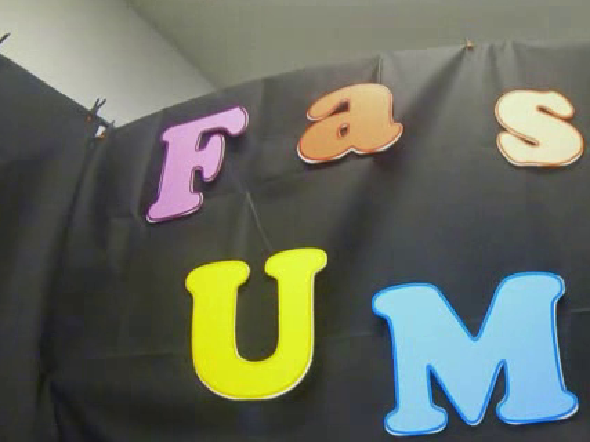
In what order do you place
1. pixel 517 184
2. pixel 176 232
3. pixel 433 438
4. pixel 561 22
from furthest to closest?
pixel 561 22, pixel 176 232, pixel 517 184, pixel 433 438

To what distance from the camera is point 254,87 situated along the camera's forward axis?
3.606ft

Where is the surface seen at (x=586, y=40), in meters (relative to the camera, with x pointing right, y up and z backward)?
(0.638, 0.582, -0.874)

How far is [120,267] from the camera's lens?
0.998 metres

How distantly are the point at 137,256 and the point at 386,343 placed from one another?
0.619 m

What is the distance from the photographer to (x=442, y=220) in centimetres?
77.8

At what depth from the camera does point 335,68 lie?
1.047 metres

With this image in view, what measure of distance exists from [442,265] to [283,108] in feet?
1.874

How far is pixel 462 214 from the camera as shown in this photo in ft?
2.526

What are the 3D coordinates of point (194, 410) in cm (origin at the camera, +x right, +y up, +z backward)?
(-22.8, -39.1, -79.5)

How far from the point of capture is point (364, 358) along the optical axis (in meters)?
0.720

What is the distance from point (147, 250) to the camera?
0.985 metres

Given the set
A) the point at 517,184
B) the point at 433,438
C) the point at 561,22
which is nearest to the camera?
the point at 433,438

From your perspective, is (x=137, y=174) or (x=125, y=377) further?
(x=137, y=174)

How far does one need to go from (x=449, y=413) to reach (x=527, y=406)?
0.135 meters

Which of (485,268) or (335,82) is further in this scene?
(335,82)

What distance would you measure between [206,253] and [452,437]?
2.062 ft

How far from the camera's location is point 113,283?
0.989 metres

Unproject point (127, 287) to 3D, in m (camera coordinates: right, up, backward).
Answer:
(-0.397, -0.138, -0.968)

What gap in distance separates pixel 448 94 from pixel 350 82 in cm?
23.2

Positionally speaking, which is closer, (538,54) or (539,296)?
(539,296)

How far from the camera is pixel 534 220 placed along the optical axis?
0.721 metres

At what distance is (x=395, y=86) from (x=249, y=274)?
1.805 ft
